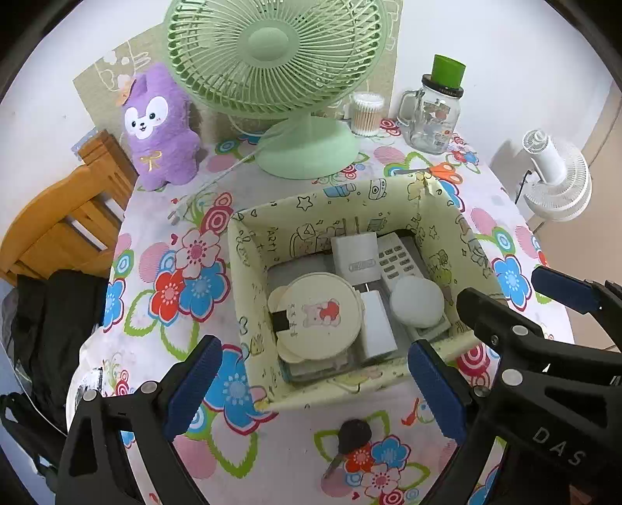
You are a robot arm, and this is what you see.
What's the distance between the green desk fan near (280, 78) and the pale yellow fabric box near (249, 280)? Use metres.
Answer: 0.184 metres
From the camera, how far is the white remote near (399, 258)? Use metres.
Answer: 0.236 metres
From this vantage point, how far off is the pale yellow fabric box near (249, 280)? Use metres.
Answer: 0.171 metres
